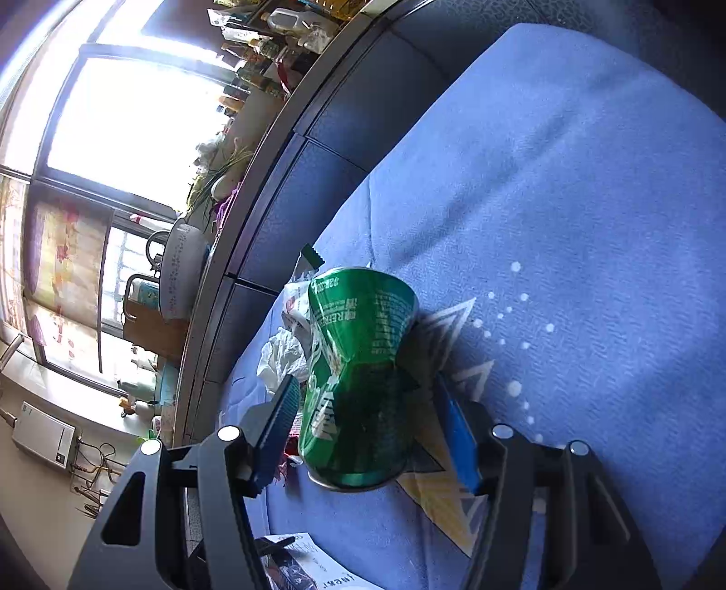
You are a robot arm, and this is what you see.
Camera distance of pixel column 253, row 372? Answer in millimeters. 439 millimeters
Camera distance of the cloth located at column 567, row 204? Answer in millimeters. 91 millimeters
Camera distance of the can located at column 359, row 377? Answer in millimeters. 108 millimeters
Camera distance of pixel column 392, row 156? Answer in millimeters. 231 millimeters
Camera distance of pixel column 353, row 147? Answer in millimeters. 578 millimeters
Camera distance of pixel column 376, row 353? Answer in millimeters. 111 millimeters
